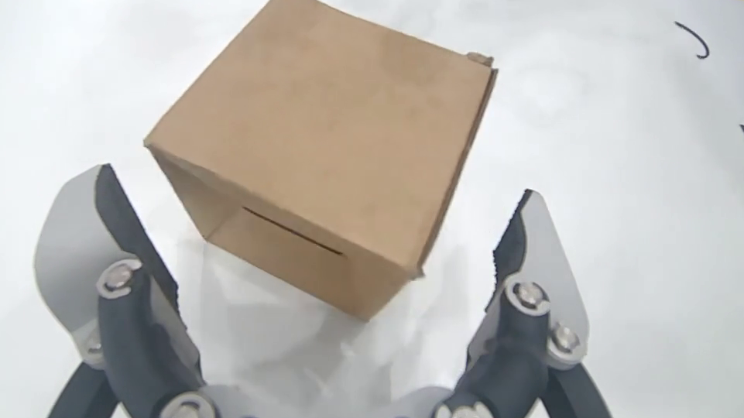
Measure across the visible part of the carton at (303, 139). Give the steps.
True size ≈ 7.9 cm
Opposite edges: (186, 90), (450, 201)
Size in pixels = √((450 - 186)² + (201 - 90)²) = 286 px
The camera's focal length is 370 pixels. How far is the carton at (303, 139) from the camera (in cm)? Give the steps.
Distance = focal length · true size / size in pixels = 370 · 7.9 / 286 = 10.2 cm
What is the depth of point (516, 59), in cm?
24.6
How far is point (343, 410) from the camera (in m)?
0.137
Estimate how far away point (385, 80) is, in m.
0.110
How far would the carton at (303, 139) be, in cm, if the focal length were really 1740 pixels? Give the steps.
Distance = focal length · true size / size in pixels = 1740 · 7.9 / 286 = 48.1 cm
